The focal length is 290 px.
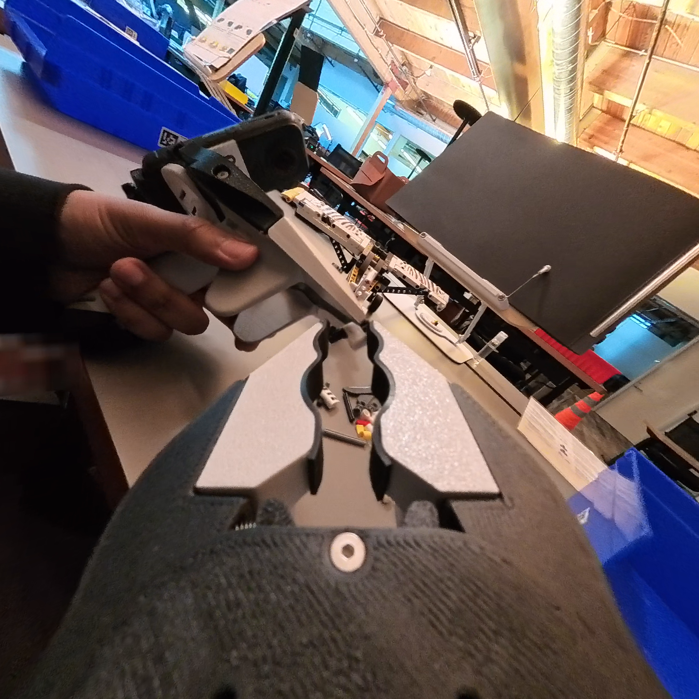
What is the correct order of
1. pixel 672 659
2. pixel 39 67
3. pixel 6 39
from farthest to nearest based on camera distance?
pixel 6 39 > pixel 39 67 > pixel 672 659

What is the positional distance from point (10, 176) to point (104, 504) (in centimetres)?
16.8

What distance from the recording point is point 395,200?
62.3 centimetres

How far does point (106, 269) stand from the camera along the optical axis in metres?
0.166

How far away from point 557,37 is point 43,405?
4160mm

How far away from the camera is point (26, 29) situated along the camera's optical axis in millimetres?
376

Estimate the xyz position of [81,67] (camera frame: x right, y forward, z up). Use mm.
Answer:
(-323, 354, 340)

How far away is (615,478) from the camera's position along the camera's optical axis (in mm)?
295

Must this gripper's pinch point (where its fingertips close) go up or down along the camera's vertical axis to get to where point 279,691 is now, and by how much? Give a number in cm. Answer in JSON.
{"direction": "down", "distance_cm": 5.7}

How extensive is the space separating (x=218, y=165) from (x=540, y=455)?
1.763 feet

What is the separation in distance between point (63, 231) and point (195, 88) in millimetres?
659

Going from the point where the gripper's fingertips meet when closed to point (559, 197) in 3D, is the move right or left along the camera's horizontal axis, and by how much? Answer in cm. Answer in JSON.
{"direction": "right", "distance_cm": 36.2}

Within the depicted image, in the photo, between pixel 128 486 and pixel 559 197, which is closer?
pixel 128 486

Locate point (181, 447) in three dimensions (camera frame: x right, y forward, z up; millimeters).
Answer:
(-41, 72, -24)

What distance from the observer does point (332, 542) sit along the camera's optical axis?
0.051 metres

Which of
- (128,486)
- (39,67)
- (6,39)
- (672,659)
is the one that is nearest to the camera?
(128,486)

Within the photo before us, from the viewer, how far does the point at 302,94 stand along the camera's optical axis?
8.211 feet

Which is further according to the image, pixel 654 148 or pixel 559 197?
pixel 654 148

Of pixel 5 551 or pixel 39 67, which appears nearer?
pixel 5 551

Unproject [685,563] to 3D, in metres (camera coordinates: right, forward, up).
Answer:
(0.361, 0.315, -0.229)

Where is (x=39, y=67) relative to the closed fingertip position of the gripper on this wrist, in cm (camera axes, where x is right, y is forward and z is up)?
(-36.6, 19.3, 31.8)

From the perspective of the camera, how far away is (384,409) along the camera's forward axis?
0.085 m

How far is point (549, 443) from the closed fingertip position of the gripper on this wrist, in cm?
53.8

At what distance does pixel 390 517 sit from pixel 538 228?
0.532 m

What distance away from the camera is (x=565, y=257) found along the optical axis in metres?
0.475

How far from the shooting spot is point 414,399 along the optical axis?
0.087 m

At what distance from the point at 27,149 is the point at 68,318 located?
0.815 feet
